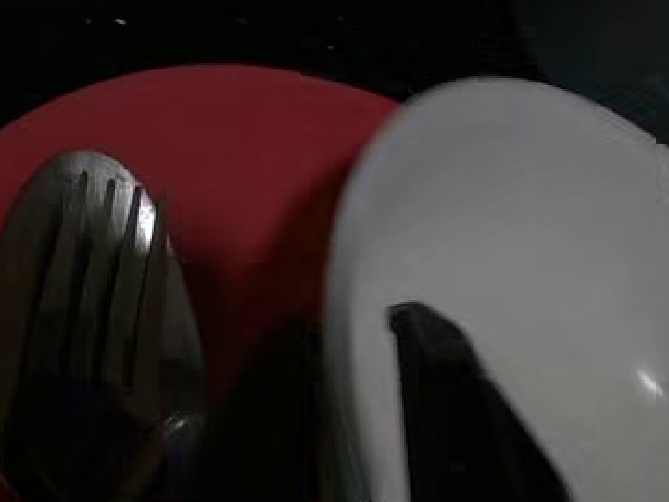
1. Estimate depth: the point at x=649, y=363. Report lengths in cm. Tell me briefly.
Roughly 17.5 cm from the viewpoint.
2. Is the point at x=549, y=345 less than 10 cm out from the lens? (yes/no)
No.
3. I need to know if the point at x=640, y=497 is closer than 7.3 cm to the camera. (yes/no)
No.
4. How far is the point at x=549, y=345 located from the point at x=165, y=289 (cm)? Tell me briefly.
Roughly 8.5 cm.
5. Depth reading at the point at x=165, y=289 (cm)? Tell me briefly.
It's about 14.1 cm away.
